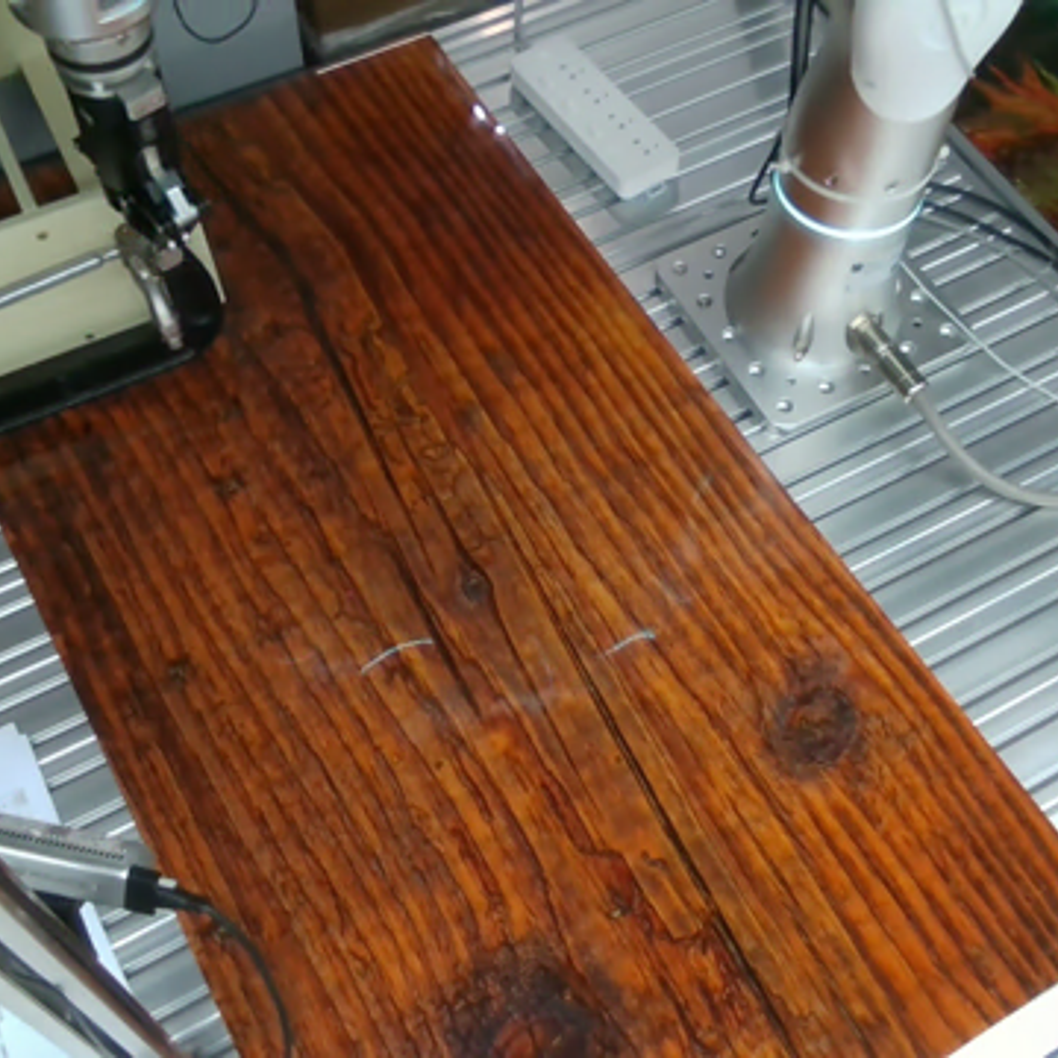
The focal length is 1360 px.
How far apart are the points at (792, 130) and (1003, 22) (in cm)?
18.8
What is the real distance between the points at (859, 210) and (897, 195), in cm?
3.1
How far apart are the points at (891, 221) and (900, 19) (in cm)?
21.8
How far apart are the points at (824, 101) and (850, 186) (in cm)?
7.4
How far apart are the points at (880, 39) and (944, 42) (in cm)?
4.8
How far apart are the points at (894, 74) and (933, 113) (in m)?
0.063
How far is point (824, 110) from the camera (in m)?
1.022
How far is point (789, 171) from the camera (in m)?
1.099
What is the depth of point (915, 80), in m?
0.962
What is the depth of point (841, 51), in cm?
97.4
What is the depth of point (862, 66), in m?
0.958
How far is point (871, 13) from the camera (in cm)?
91.0
